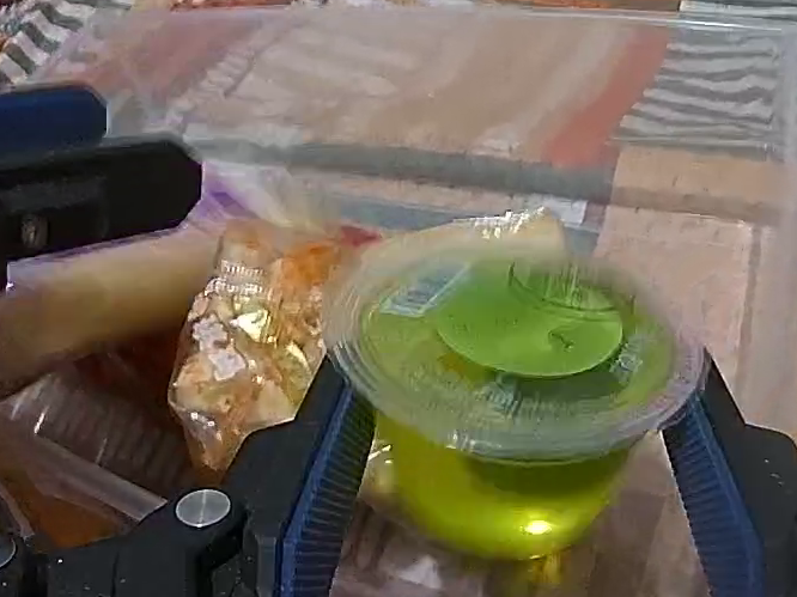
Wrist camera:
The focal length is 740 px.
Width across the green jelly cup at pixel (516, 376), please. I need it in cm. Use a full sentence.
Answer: Measured across, the green jelly cup at pixel (516, 376) comes to 5 cm.
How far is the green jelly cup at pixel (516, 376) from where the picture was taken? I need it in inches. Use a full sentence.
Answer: The camera is separated from the green jelly cup at pixel (516, 376) by 4 in.
